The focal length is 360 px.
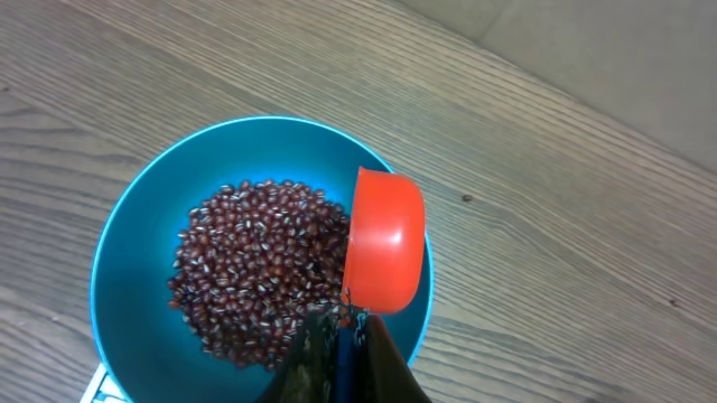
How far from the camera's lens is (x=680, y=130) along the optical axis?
1.204 ft

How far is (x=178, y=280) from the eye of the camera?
0.22m

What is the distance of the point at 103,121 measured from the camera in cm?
28.0

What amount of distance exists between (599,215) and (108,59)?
0.46 m

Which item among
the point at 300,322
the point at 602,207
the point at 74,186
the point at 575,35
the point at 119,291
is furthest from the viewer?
the point at 602,207

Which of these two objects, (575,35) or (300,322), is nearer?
(300,322)

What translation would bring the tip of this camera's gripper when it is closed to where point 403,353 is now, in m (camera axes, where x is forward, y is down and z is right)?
(0.095, 0.045, 0.026)

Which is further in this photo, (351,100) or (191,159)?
(351,100)

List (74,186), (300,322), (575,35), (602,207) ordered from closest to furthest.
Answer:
(300,322) < (74,186) < (575,35) < (602,207)

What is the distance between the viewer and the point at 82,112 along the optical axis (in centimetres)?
27.9

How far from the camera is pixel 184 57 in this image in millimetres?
305

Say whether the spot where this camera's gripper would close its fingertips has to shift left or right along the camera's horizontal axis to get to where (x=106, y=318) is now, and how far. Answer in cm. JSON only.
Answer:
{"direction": "left", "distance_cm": 11.5}

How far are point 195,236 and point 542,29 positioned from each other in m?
0.34

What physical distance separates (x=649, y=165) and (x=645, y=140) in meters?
0.03

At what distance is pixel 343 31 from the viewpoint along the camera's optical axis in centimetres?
34.1

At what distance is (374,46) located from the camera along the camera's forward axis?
34.3cm

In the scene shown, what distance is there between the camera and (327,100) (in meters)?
0.32

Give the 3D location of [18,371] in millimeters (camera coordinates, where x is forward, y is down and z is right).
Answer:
(234, 111, -218)

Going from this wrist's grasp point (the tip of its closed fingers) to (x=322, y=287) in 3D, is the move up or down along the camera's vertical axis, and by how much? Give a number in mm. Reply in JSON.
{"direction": "down", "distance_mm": 20}

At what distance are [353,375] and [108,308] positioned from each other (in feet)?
0.49

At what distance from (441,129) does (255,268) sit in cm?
21.0

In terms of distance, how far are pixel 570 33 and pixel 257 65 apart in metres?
0.28

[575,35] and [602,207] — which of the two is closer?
[575,35]

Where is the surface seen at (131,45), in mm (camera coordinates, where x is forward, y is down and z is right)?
(299, -128, -186)

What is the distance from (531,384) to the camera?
297 millimetres

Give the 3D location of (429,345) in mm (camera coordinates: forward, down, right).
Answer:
(289, 116, 59)

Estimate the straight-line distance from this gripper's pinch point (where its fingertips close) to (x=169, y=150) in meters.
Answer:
0.14
